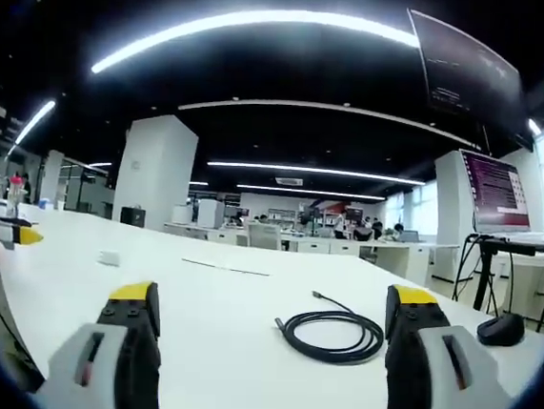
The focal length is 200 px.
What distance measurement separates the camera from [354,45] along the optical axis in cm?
157.0

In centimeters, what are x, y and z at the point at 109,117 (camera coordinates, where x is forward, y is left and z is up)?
(293.3, 348.8, 183.7)

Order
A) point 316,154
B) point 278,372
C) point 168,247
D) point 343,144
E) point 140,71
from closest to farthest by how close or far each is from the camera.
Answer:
point 278,372 → point 168,247 → point 140,71 → point 343,144 → point 316,154

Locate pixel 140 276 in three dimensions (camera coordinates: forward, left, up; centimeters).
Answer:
(35.5, 29.1, -16.2)

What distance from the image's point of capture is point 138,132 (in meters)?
3.051

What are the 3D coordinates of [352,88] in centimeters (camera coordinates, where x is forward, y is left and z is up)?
(228.5, -112.5, 160.6)

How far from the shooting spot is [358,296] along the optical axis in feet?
1.328

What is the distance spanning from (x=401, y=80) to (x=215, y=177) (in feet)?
15.705

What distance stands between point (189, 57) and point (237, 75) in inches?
28.87

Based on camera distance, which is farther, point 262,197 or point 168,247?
point 262,197

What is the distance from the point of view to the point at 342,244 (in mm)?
2515

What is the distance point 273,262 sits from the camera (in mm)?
791

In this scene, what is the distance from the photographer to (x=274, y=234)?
2170mm

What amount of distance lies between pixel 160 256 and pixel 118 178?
3.474m

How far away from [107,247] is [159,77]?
284.7 centimetres

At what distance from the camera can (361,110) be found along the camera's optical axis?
2.556 metres

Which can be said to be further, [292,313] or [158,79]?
[158,79]

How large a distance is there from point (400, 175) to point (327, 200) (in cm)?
231.3

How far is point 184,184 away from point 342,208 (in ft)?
13.384

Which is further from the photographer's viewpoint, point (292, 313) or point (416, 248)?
point (416, 248)

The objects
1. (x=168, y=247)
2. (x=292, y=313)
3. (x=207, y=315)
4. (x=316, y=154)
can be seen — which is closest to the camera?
(x=207, y=315)

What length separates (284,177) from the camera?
17.041 ft

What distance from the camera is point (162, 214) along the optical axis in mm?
3052
